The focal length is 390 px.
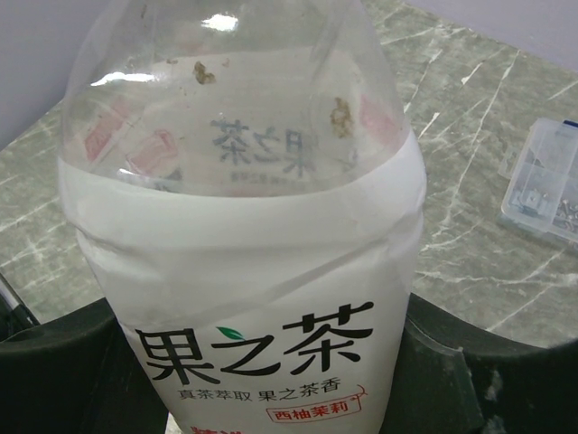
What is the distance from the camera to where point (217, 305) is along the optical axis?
0.070 m

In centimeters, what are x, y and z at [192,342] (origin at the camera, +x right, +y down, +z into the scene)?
(-1.9, 2.4, 7.6)

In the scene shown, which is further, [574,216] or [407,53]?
[407,53]

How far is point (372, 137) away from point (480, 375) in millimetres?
42

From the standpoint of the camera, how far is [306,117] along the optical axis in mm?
70

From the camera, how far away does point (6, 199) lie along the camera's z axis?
22.54 inches

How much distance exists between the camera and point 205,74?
7.1 cm

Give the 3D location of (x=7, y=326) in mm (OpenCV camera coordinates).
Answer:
(-339, 132, 467)

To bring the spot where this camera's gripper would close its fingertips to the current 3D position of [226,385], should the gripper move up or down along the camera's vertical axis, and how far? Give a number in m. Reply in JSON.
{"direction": "down", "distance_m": 0.018}

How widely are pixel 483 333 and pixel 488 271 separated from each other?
0.404 m

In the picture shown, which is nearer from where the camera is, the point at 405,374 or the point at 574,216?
the point at 405,374

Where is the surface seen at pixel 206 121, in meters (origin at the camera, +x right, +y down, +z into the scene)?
(-0.014, -0.017, 0.068)

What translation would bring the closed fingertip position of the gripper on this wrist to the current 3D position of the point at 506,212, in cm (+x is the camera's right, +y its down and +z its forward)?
(24.9, -2.3, 28.8)

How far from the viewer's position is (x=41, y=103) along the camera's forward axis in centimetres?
63.7

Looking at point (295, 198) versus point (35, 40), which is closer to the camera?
point (295, 198)

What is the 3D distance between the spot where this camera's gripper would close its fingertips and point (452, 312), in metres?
0.342

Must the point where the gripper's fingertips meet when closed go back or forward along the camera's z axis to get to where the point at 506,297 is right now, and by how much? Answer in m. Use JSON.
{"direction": "forward", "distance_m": 0.274}

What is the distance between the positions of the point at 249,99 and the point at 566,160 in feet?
1.611

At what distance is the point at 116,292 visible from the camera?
2.94 inches

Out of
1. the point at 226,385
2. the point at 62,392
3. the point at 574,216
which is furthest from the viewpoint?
the point at 574,216

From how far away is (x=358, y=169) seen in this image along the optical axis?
0.068 m

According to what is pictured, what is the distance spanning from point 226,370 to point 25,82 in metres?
0.702

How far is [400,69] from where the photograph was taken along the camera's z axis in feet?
1.881

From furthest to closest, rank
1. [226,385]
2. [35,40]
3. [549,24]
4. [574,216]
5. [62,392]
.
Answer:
[35,40] > [549,24] > [574,216] > [226,385] > [62,392]

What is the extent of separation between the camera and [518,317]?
41.3 cm

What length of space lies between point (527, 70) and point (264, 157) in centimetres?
61.6

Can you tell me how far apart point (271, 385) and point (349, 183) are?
4.7cm
